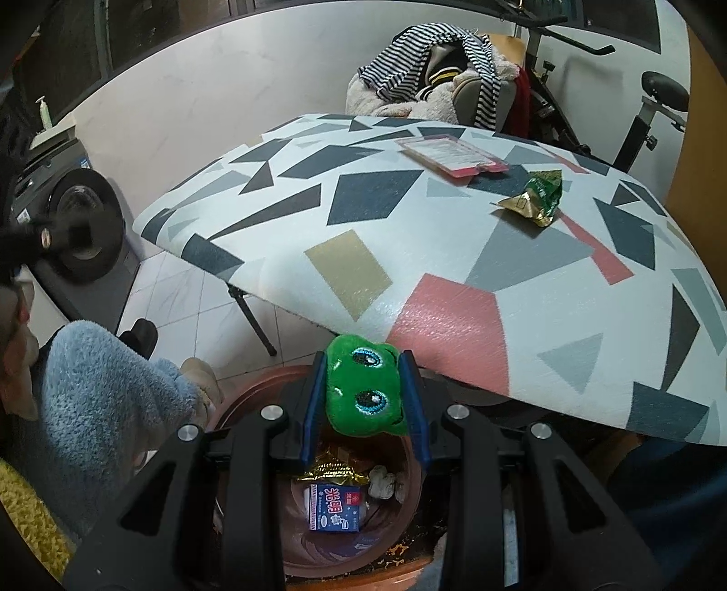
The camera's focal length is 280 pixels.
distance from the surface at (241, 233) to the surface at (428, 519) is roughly 602 millimeters
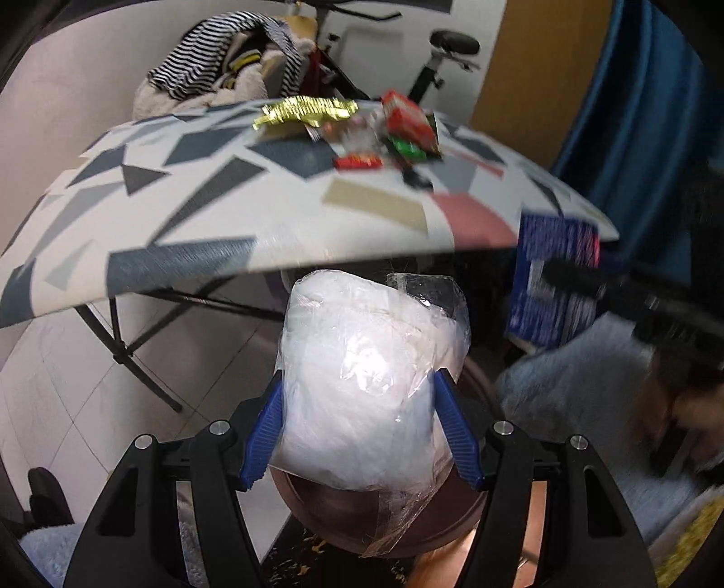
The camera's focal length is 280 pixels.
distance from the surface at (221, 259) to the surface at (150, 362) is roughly 632 millimeters
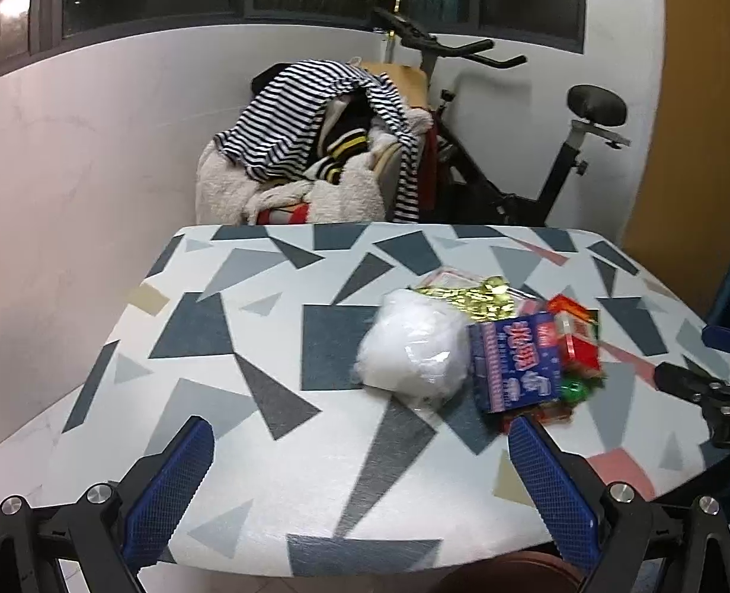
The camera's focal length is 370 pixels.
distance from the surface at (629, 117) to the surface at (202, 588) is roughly 1833 millimeters
